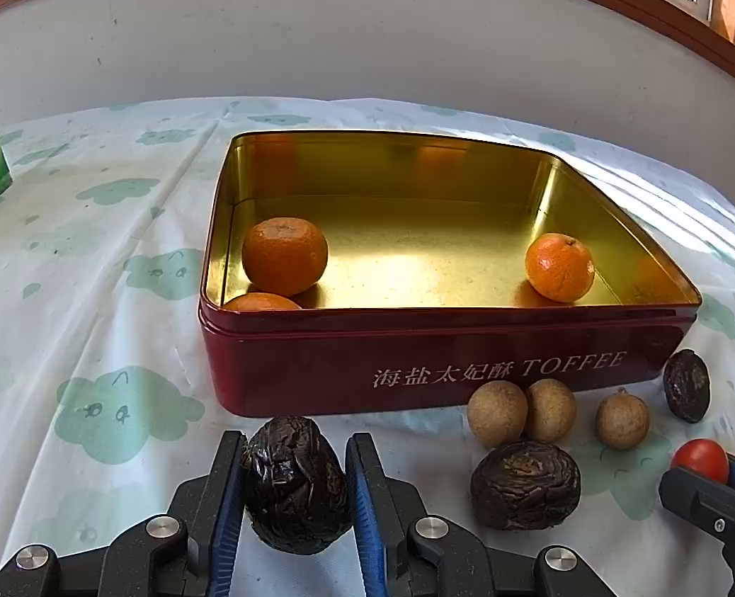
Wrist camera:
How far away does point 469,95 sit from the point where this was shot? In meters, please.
Somewhere near 0.623 m.
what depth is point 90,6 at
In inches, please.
Somewhere near 18.8 in.
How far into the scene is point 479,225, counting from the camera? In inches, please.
Roughly 11.5 in from the viewpoint.
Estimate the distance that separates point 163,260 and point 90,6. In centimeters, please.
Roughly 60.8 cm.
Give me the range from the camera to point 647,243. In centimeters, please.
The camera is 21.5 cm from point 647,243.
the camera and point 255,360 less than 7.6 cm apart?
No.
